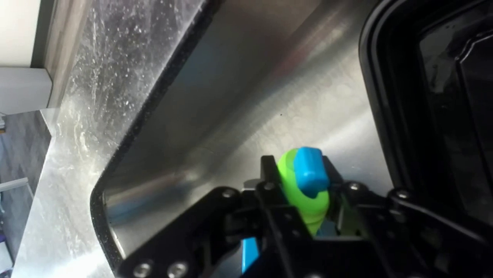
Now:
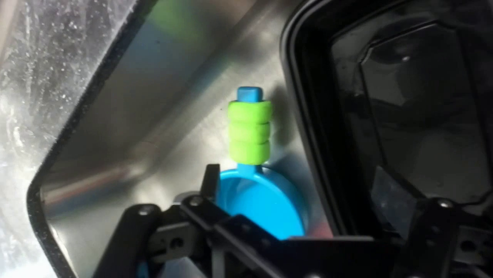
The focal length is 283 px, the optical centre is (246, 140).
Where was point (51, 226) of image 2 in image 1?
[112, 229]
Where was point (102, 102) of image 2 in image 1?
[163, 109]
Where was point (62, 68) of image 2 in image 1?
[126, 74]
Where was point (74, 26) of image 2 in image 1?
[139, 30]
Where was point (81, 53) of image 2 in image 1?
[145, 58]
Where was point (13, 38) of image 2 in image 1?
[81, 45]
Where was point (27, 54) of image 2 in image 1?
[94, 60]
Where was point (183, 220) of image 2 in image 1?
on the gripper
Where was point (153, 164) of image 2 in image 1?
[208, 170]
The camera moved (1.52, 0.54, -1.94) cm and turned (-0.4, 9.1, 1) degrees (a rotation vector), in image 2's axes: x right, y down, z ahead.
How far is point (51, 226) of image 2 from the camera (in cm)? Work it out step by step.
Match in image 1: (112, 229)
Lens distortion: small
Without the rotation = (112, 229) rotated by (0.4, -9.1, -1) degrees = (54, 238)
Disparity in y = 238 - 226 = 12 px
Pixels from centre = 238 - 140 = 98 px
Depth = (focal length · move down - pixels from centre · move ahead) / disparity = (283 · 0.54 - 98 · (-1.94)) / 12 = (152.82 - (-190.12)) / 12 = 342.94 / 12 = 28.6 cm
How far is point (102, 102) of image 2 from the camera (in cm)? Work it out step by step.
Match in image 1: (163, 109)
Lens distortion: small
Without the rotation = (163, 109) rotated by (0.4, -9.1, -1) degrees = (111, 107)
Disparity in x = 111 - 102 = 9 px, too small to triangulate
Estimated depth ≈ 19.3 cm
